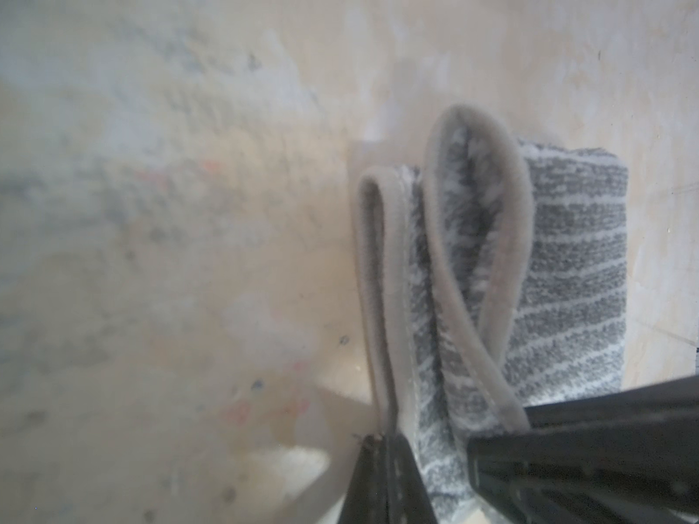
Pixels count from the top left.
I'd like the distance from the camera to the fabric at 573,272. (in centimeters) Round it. The depth of the fabric at 573,272 is 10 cm.
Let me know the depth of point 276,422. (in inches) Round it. The estimated depth of point 276,422 from the camera is 3 in.
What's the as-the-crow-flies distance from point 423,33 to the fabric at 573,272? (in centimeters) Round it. The vector from point 423,33 to the fabric at 573,272 has a length of 9 cm.
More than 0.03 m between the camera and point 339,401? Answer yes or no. yes
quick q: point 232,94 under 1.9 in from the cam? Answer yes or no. no
